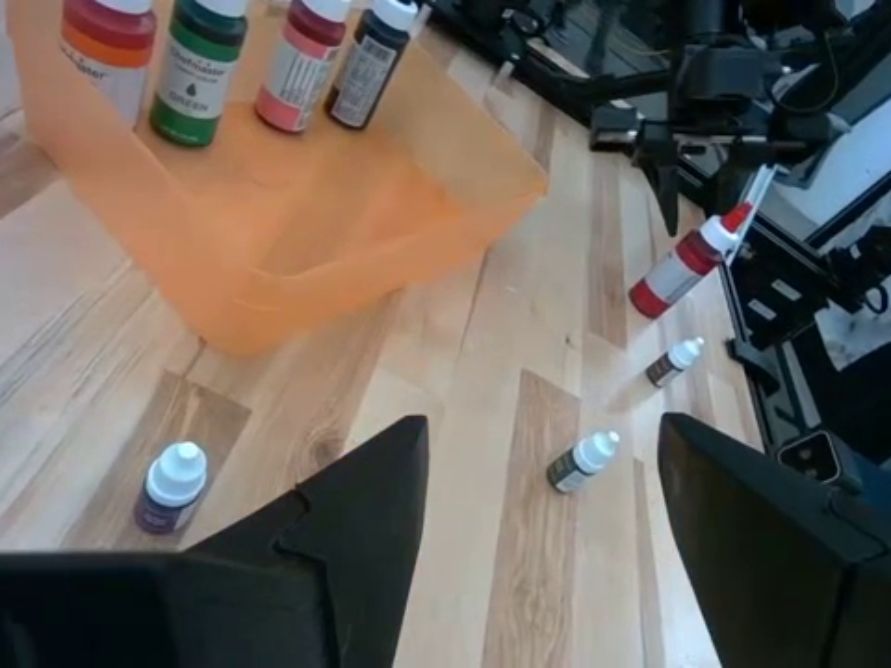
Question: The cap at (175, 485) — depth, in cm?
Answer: 19.9 centimetres

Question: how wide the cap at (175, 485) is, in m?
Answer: 0.020 metres

